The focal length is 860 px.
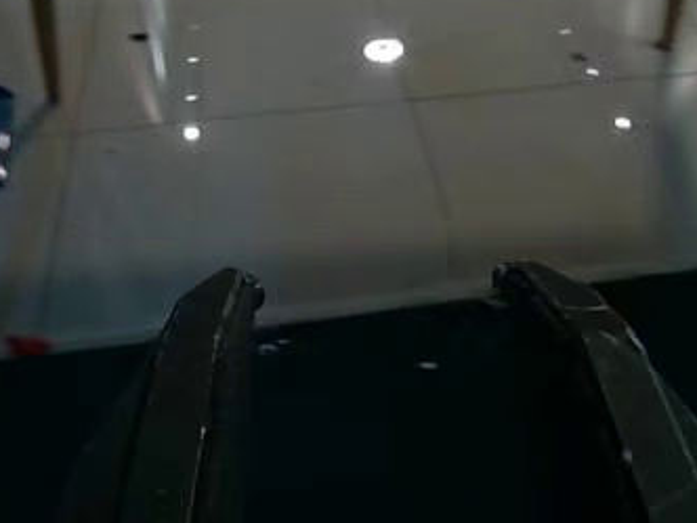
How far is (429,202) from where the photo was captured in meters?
1.227

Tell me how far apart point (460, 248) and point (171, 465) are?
3.625 ft

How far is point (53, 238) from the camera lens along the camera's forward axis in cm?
120.3

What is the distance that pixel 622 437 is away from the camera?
0.251 feet

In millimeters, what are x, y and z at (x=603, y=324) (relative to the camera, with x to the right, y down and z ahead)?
(26, 6, 90)

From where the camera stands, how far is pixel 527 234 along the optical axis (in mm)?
1180

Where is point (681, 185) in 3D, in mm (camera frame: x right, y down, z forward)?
(473, -109, 1239)

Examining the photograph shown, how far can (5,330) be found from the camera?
109.2 cm

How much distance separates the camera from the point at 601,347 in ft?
0.283

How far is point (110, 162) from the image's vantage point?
130.9cm

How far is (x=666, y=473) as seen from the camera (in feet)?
0.241

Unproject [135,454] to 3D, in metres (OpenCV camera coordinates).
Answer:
(-0.018, 0.016, 0.075)

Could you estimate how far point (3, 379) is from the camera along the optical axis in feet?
3.400
